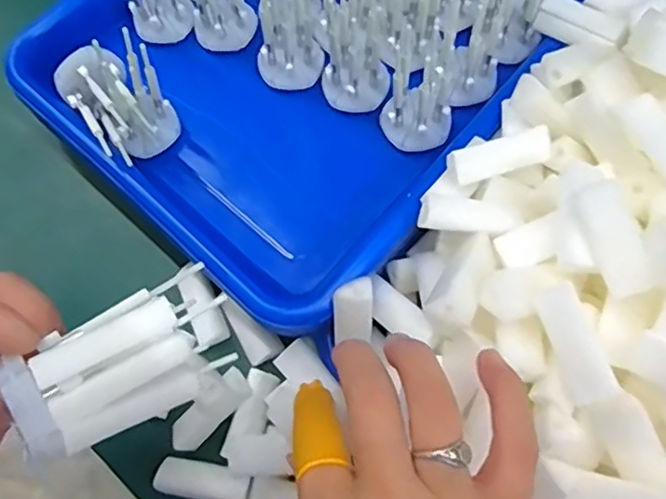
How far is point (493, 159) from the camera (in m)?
0.275
